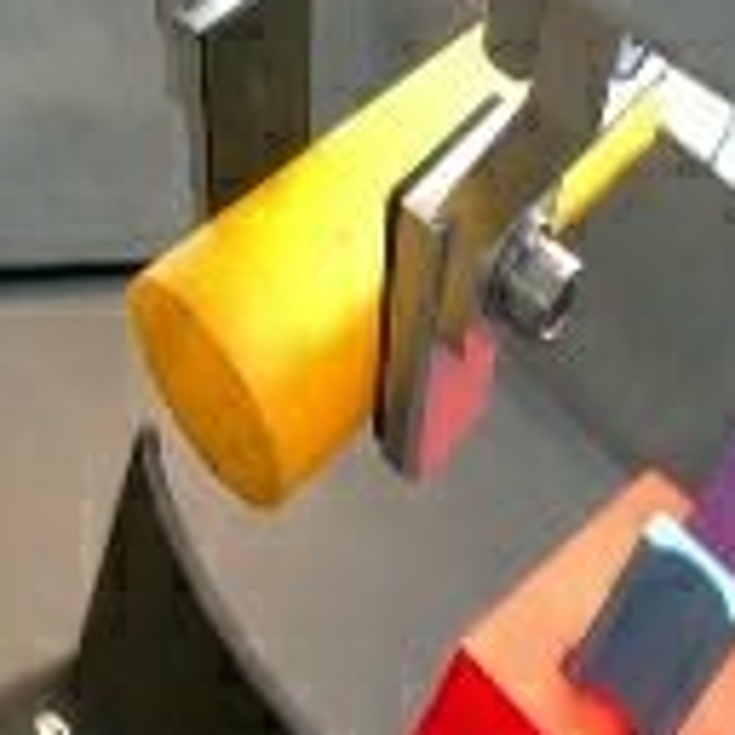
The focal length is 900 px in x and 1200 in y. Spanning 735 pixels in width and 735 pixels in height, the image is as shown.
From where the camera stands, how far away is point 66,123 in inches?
17.65

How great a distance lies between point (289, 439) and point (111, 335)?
32.4 cm

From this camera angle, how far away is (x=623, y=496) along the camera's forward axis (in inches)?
17.54

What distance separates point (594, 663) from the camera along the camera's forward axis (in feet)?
1.032

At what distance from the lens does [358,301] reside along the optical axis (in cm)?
13.1

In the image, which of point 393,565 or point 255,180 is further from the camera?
point 393,565

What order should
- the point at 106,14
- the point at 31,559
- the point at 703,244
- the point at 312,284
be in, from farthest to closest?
the point at 703,244, the point at 106,14, the point at 31,559, the point at 312,284

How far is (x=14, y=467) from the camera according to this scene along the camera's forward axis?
33.1 centimetres

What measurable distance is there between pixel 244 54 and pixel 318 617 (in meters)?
0.251

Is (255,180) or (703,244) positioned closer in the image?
(255,180)

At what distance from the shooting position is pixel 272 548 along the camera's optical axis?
1.228 ft

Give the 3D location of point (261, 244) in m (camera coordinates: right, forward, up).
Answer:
(-0.015, 0.128, 0.013)

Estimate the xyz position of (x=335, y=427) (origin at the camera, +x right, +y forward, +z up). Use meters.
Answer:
(-0.005, 0.131, -0.007)

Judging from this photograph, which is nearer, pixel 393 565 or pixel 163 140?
pixel 393 565

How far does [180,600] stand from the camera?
24.5cm

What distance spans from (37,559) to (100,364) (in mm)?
113

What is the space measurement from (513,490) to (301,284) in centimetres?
40.5

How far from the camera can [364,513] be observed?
425 millimetres

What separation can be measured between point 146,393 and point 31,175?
0.327 ft

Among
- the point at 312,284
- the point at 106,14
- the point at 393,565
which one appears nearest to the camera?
the point at 312,284

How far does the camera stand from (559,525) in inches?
20.16

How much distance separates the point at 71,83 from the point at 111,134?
0.092 feet

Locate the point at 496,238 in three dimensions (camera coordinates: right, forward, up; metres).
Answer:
(0.016, 0.113, 0.012)
